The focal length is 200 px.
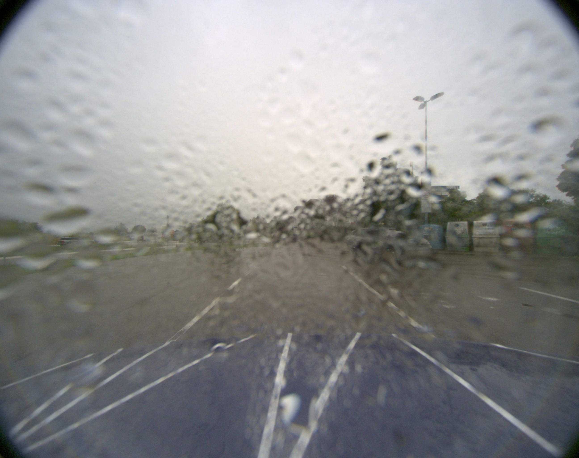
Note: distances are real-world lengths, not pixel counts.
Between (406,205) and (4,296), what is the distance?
19211mm

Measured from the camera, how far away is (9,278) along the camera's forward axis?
7502 millimetres

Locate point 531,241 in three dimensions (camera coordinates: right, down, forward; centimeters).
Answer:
(1122, 46, 946)

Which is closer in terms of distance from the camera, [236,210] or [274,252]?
[274,252]

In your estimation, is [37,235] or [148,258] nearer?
[148,258]

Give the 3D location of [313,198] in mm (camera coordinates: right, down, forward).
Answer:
(7695, -10799, 67717)

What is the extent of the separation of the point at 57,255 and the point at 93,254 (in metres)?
3.16

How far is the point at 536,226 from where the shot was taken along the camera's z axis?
973 centimetres

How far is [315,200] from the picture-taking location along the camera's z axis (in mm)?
67302

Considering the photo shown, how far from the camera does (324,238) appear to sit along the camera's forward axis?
136 ft

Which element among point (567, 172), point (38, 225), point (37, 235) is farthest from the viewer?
point (38, 225)

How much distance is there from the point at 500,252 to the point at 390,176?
8492 millimetres

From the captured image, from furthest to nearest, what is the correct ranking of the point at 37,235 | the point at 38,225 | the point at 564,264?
the point at 38,225
the point at 37,235
the point at 564,264

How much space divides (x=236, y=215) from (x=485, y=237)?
862 inches

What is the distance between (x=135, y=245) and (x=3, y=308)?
1289 inches

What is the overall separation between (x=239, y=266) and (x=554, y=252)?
14285 millimetres

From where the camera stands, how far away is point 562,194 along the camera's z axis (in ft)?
40.5

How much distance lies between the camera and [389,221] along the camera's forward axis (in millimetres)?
16892

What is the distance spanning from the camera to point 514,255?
33.2 feet

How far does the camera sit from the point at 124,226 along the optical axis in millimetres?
79106

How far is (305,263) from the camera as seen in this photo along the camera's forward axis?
32.8 feet

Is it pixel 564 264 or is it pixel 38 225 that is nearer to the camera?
pixel 564 264

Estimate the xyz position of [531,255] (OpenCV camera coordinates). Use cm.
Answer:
(1164, 119, 983)
